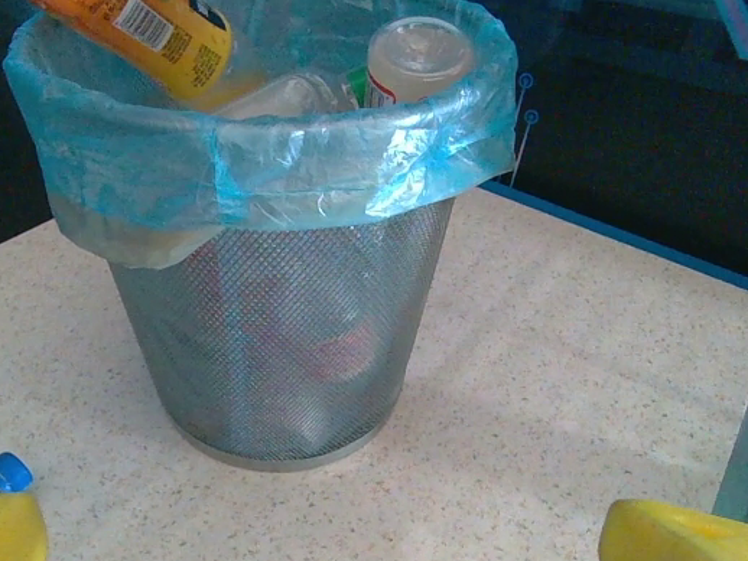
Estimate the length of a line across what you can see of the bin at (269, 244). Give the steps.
Actual span: about 20.8 cm
Edges: (105, 259), (513, 159)
Span in the image = sqrt((513 - 105)^2 + (259 - 159)^2) = 420 px
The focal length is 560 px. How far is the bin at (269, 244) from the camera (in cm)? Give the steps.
Distance = focal length * actual span / span in the image = 560 * 20.8 / 420 = 27.7 cm
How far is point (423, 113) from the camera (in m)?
0.227
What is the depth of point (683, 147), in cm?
59.6
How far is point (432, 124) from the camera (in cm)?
23.0
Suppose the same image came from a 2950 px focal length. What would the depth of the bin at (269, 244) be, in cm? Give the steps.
Distance = focal length * actual span / span in the image = 2950 * 20.8 / 420 = 146.1 cm
